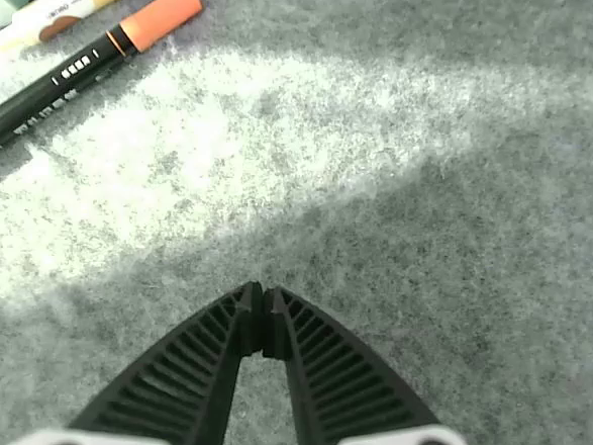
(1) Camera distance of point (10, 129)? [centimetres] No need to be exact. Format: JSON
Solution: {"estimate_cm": 14}
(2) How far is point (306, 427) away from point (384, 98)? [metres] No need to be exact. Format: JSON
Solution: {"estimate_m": 0.10}
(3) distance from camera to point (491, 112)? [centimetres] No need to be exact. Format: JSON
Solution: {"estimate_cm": 14}
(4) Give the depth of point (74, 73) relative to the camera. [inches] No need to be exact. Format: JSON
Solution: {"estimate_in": 6}
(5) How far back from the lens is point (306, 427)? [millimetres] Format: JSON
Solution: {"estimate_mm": 84}
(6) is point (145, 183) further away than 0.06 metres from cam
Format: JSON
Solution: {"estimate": true}
